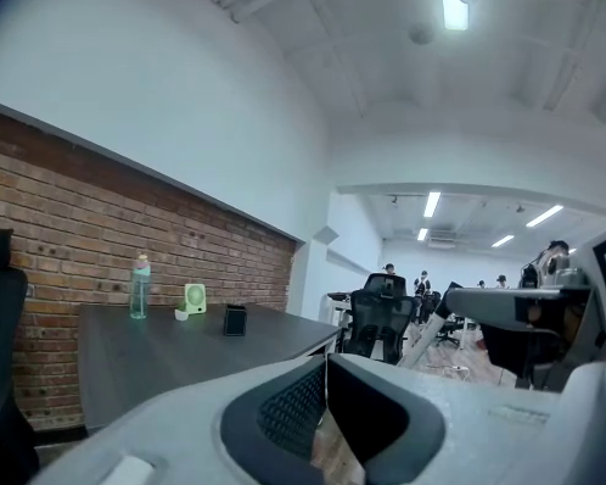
Input: how far away is the spot at pixel x=282, y=305 from the camera in this shot
Output: The camera is separated from the spot at pixel x=282, y=305 by 1.90 metres.
Input: Please verify whether the lens is less than 0.9 metres from the spot at pixel x=414, y=144.
Output: nope
Input: Can you tell how far the spot at pixel x=298, y=338 is from the camera?
Output: In this image, the depth of the spot at pixel x=298, y=338 is roughly 0.82 metres.
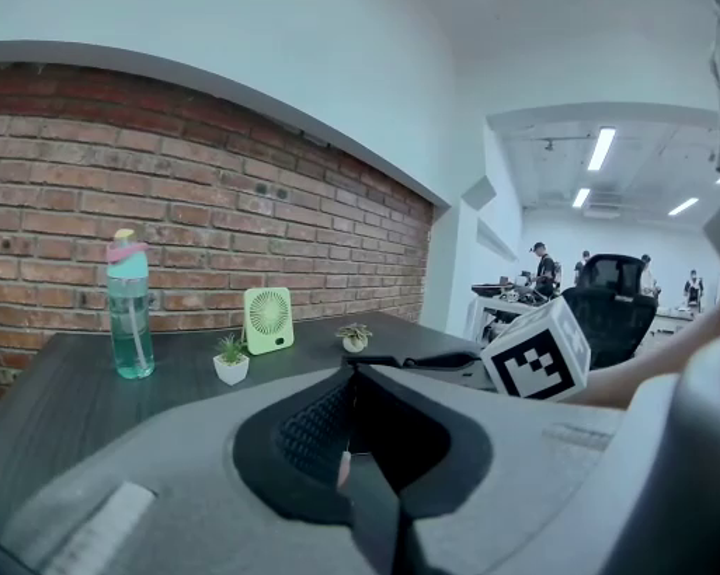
Input: how far away is the spot at pixel x=267, y=91 from the camera in this shot
Output: The camera is separated from the spot at pixel x=267, y=91 by 0.39 metres.
Input: Please verify whether the lens is less than 3 metres from the spot at pixel x=409, y=199.
Output: yep
Input: Can you tell how far the spot at pixel x=219, y=122 is from the camera?
Output: In this image, the depth of the spot at pixel x=219, y=122 is roughly 0.43 metres.
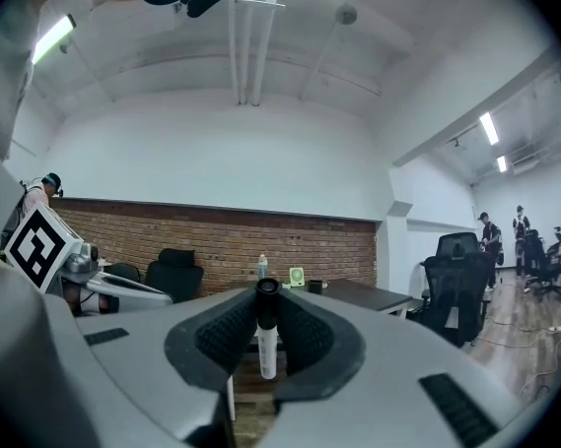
Input: how far away is the spot at pixel x=173, y=179 from the camera in this shot
Output: The camera is separated from the spot at pixel x=173, y=179 by 1.20 metres.
Input: Please verify whether the lens is less than 0.97 metres from the spot at pixel x=347, y=279.
Output: nope
Input: Can you tell how far the spot at pixel x=403, y=218 is from the camera?
Output: In this image, the depth of the spot at pixel x=403, y=218 is roughly 1.66 metres.
